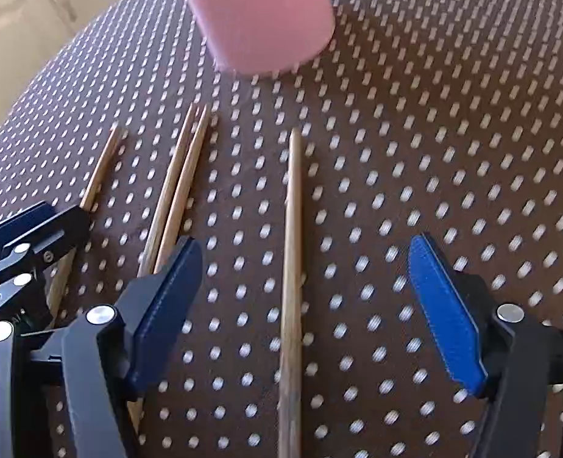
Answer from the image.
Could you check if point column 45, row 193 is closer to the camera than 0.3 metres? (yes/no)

Yes

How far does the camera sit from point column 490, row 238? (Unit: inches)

~5.3 inches

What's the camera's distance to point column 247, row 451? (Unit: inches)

~5.0 inches

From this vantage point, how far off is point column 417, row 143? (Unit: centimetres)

~16.3 centimetres

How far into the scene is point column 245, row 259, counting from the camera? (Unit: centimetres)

~16.2 centimetres

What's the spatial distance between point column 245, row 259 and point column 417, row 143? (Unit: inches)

~3.7 inches

